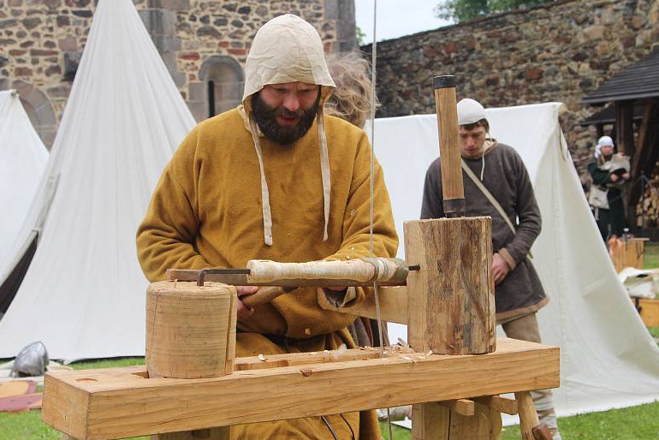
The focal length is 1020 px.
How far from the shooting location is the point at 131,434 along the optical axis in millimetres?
1734

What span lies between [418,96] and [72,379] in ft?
51.0

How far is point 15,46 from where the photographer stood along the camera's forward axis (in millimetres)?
11798

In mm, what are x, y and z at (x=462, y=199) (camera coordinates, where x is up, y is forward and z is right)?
(42, 2133, 277)

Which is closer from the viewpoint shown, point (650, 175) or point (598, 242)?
point (598, 242)

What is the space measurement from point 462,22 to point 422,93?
134 cm

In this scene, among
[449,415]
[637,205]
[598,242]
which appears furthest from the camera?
[637,205]

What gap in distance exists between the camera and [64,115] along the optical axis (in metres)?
7.54

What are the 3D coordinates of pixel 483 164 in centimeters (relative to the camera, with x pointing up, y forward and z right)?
(23, 430, 65)

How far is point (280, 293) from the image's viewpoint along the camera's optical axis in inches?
86.6

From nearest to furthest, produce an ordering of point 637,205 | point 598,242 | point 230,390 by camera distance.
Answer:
point 230,390 → point 598,242 → point 637,205

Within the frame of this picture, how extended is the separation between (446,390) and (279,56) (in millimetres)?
839

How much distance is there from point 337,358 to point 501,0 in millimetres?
30126

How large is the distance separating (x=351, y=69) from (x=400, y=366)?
6.60ft

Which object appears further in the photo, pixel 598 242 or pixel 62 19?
pixel 62 19

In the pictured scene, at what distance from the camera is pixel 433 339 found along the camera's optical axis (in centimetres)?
209

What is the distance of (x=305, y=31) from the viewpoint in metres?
2.36

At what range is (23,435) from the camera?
15.2ft

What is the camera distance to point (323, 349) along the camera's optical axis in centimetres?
256

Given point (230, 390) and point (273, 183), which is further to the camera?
point (273, 183)

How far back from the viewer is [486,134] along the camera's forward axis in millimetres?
4419

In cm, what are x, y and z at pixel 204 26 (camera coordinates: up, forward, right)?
(235, 1244, -153)

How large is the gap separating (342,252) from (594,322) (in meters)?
3.41
